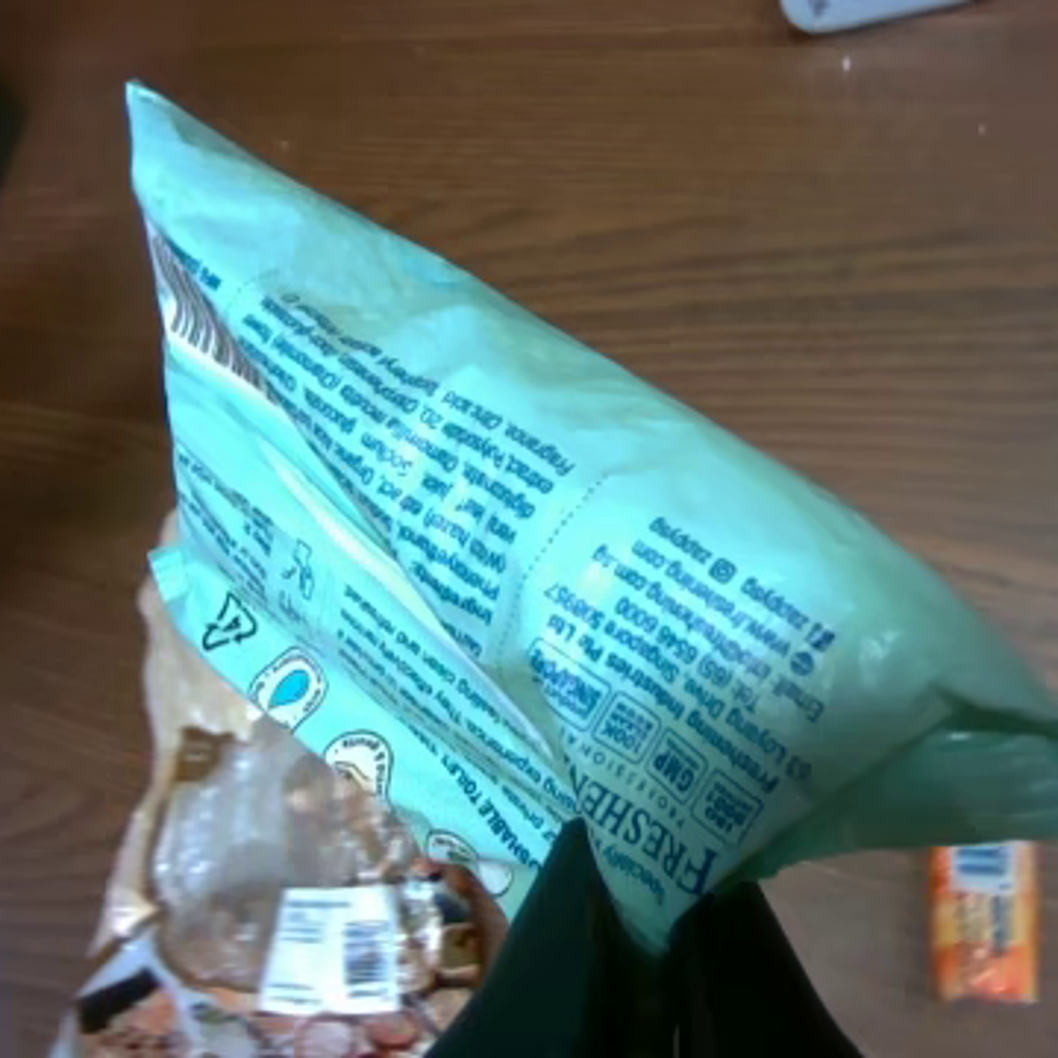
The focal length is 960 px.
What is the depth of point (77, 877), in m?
0.385
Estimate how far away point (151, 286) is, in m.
0.465
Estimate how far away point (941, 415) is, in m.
0.340
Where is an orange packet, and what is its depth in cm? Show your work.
Position in the image: (980, 871)
Edge pixels: (933, 922), (1035, 922)
Apparent span = 1035 - 933 = 102 px
True span ~ 2.6 cm
Distance = focal length * true span / apparent span = 960 * 2.6 / 102 = 24.5 cm
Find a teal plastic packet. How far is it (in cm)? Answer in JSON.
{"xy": [556, 612], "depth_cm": 8.1}
